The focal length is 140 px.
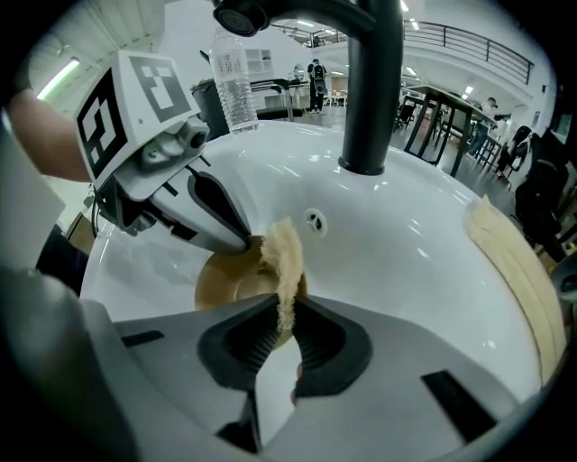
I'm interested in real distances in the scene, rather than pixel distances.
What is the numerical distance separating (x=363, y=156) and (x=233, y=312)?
0.145 metres

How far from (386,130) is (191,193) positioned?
162 mm

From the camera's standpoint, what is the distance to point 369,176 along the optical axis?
102mm

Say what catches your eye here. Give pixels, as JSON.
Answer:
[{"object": "small brown bowl", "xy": [221, 282]}]

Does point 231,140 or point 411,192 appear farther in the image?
point 231,140

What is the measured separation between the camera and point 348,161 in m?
0.108

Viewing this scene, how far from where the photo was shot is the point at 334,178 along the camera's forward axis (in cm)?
11.2

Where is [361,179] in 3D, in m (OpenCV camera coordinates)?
(0.058, -0.039, 0.102)

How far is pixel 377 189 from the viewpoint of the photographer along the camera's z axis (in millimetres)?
94

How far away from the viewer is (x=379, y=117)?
0.230 feet

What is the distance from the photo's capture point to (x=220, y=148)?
208 mm

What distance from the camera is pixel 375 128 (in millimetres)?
77

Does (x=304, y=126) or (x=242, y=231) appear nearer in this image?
(x=242, y=231)

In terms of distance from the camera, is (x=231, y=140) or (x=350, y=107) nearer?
(x=350, y=107)

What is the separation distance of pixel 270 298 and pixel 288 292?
15mm

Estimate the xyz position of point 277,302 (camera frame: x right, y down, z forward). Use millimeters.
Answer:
(-10, 58, 94)

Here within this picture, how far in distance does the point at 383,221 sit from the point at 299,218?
7.3 cm

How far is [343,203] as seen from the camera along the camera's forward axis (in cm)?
10.1
